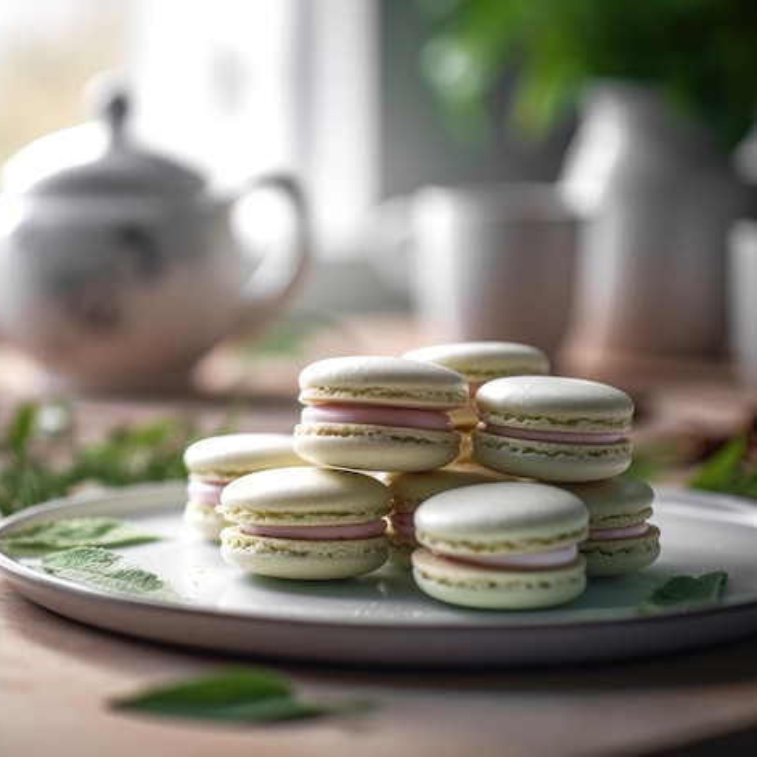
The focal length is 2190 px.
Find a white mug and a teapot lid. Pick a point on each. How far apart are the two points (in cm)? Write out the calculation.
White mug: pixel (492, 261), depth ≈ 116.4 cm
Teapot lid: pixel (113, 161), depth ≈ 107.9 cm
Difference in the image plane ≈ 20.1 cm
Depth difference = 116.4 - 107.9 = 8.5 cm
Distance = √(difference in the image plane² + depth difference²) = √(20.1² + 8.5²) = 21.8 cm
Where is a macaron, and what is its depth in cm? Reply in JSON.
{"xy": [502, 545], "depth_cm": 65.0}
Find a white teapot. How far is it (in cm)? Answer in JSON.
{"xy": [106, 259], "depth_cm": 105.7}
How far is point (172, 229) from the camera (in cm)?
106.5
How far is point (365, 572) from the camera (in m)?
0.683
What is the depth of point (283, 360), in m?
1.224
